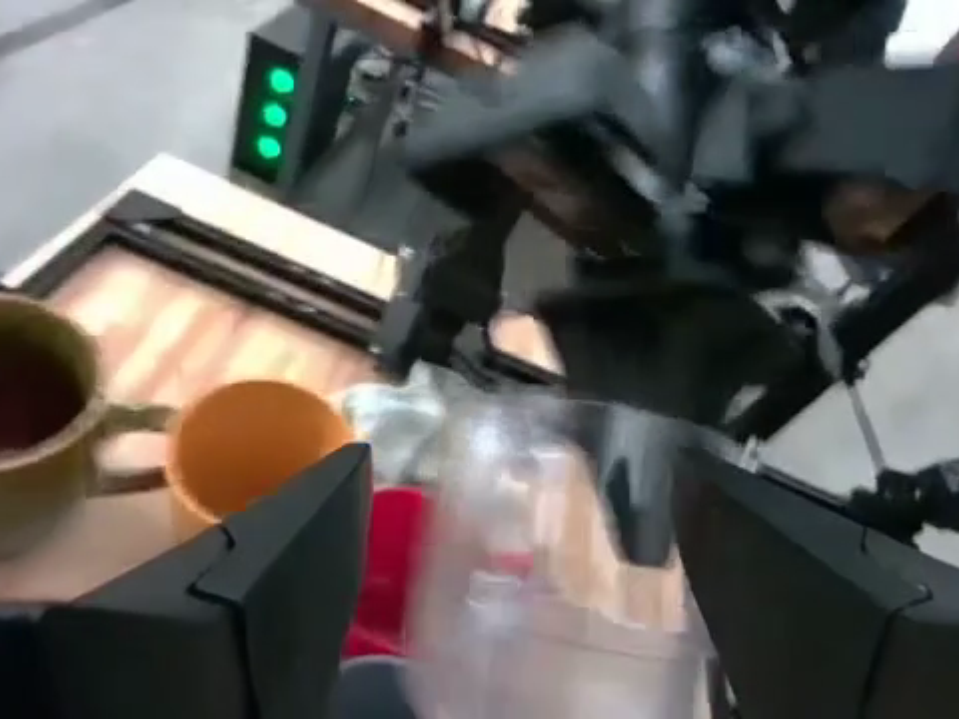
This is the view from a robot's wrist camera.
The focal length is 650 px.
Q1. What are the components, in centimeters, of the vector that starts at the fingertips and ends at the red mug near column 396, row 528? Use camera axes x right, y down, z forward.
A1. (-5.0, 6.6, 22.9)

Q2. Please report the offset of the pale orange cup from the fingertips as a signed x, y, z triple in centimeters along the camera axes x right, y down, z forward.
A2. (-11.6, 1.3, 21.0)

